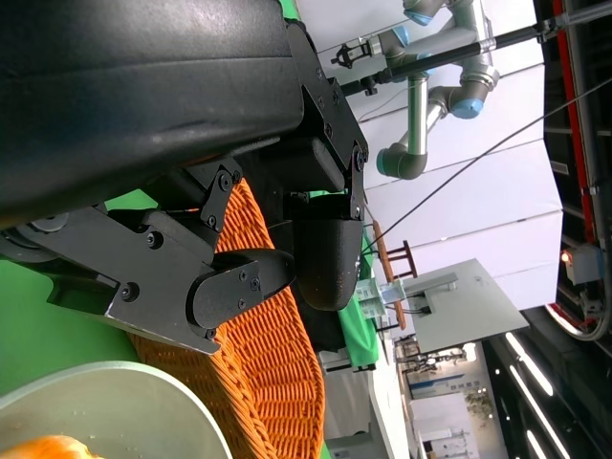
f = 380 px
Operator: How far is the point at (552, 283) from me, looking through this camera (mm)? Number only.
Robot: 2107
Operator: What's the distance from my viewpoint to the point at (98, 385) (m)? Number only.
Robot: 0.155
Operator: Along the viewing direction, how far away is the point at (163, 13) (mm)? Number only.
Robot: 65
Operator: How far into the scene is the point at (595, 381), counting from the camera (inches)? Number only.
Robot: 159.6
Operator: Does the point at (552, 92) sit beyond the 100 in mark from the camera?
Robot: yes
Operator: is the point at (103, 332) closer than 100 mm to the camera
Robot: no
